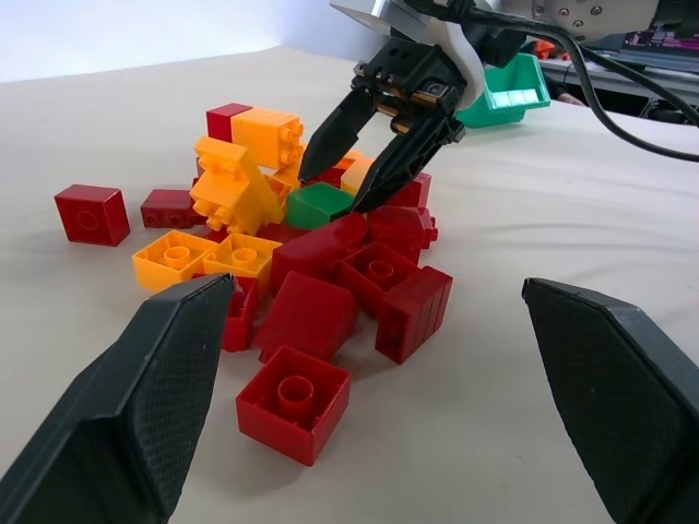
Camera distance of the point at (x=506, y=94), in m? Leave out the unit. 0.54
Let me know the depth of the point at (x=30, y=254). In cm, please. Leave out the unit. 25
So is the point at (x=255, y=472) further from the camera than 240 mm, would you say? no
